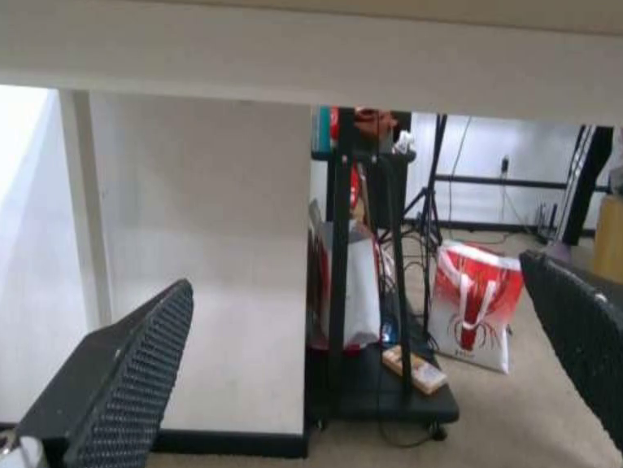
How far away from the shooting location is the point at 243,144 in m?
0.826

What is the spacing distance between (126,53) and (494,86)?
243mm

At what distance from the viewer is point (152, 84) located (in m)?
0.270

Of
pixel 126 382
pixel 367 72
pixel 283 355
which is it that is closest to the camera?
pixel 126 382

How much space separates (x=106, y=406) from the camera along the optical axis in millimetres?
77

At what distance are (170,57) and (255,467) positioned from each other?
0.837 meters

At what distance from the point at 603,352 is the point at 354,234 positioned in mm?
1076

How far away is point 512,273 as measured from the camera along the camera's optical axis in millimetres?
1264

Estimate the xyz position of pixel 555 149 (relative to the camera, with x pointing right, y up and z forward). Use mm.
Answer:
(1817, 469, 2883)

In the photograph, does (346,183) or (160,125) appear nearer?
(160,125)

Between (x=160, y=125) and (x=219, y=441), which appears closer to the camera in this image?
(x=160, y=125)

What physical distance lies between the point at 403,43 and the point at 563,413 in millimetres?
1236

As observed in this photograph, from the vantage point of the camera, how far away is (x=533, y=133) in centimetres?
284.6

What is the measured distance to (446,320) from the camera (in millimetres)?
1354

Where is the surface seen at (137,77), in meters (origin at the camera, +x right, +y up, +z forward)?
(-0.114, 0.078, 0.268)

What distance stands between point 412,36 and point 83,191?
2.237 feet

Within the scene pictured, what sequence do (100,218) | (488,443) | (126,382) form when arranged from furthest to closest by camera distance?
(488,443), (100,218), (126,382)

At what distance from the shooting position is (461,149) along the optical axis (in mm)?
2877

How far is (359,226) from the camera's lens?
125.0cm

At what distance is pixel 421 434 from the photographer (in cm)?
105.5

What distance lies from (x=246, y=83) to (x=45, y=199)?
77.8cm

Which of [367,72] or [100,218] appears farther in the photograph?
[100,218]

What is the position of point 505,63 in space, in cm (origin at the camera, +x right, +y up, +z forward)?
(12.8, 8.4, 25.8)
